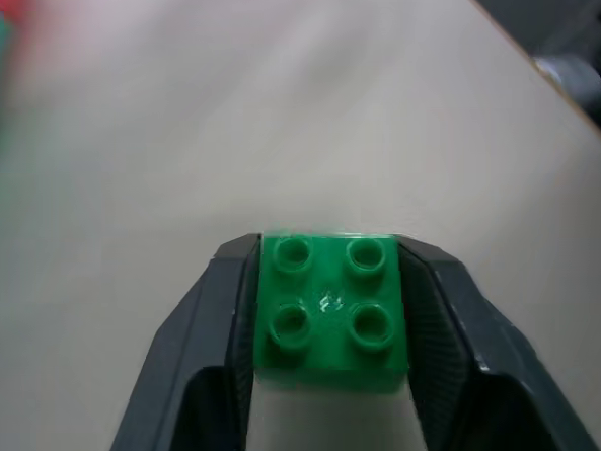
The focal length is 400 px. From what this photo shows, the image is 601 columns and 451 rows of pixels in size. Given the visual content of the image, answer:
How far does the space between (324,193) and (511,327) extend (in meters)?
0.072

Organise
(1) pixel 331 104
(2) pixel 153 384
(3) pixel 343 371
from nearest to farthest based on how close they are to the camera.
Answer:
(2) pixel 153 384, (3) pixel 343 371, (1) pixel 331 104

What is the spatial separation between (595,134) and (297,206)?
108 millimetres

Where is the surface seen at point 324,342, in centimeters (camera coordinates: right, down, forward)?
(0.5, 2.4, 8.2)

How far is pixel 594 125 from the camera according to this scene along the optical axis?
141mm

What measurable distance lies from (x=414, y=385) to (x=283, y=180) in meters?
0.078

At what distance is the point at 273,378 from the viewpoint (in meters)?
0.084

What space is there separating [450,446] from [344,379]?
0.078ft

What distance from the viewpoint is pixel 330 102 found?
158 mm

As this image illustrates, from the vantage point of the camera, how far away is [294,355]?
81mm

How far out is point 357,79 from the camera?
0.165m

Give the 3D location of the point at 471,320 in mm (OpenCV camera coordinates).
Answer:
(27, 15, 64)

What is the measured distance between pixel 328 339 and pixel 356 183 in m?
0.060

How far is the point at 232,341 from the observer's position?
63mm

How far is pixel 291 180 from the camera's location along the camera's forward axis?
134 mm

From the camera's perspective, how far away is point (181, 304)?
68 millimetres

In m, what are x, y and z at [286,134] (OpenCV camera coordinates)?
(-0.005, -0.035, 0.151)

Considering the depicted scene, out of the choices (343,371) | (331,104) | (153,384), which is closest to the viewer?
(153,384)

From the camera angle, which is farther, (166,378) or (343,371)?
(343,371)

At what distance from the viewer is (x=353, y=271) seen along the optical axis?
3.46 inches

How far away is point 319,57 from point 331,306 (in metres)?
0.128

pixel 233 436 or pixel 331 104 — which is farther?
pixel 331 104
